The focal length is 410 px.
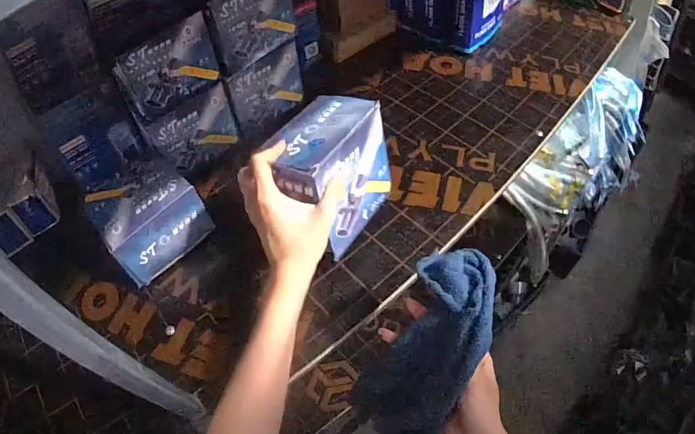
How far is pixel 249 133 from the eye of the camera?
593 millimetres

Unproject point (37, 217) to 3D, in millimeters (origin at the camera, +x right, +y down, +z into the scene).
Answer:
(-462, 18, 494)

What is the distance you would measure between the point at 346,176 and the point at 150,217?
0.22 metres

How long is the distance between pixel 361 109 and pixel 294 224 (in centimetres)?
13.9

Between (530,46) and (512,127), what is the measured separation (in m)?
0.26

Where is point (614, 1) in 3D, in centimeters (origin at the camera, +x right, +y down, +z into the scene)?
(66.8, -48.0, 74.3)

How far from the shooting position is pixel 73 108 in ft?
1.48

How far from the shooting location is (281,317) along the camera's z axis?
349mm

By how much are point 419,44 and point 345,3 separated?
17.1 centimetres

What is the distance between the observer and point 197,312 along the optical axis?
1.444 feet

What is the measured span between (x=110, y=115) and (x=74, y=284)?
242 mm

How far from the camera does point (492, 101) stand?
2.020 feet

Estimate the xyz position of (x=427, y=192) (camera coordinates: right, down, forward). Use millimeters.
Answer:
(102, -30, 522)

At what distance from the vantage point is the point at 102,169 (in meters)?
0.53

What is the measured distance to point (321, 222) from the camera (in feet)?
1.20

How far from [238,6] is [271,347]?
391mm

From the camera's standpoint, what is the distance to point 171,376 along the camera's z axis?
0.40m

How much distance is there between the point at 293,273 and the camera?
35.6cm
